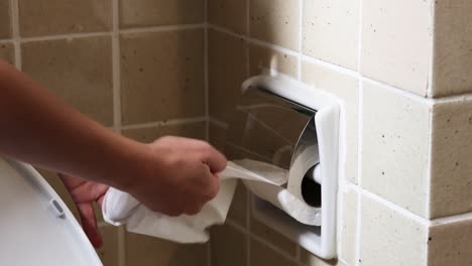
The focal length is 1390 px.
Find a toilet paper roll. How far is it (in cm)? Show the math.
Pixel: (292, 185)
Endpoints: (243, 159), (320, 213)
Size in the image = sqrt((320 - 243)^2 + (213 - 159)^2) = 94 px
Actual size: about 8.2 cm
Depth = focal length * actual size / size in the image = 1390 * 8.2 / 94 = 121.3 cm
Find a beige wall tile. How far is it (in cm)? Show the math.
Pixel: (395, 146)
Endpoints: (386, 88), (405, 208)
Size in the image = sqrt((405 - 386)^2 + (208 - 88)^2) = 121 px
Actual size: about 9.8 cm
Depth = focal length * actual size / size in the image = 1390 * 9.8 / 121 = 112.6 cm
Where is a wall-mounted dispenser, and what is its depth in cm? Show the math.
Pixel: (292, 151)
Endpoints: (268, 77), (317, 254)
Size in the image = sqrt((317 - 268)^2 + (254 - 77)^2) = 184 px
Actual size: about 16.2 cm
Depth = focal length * actual size / size in the image = 1390 * 16.2 / 184 = 122.4 cm
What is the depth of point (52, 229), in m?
1.200
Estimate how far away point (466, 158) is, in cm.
110.3
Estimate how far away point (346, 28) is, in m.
1.163
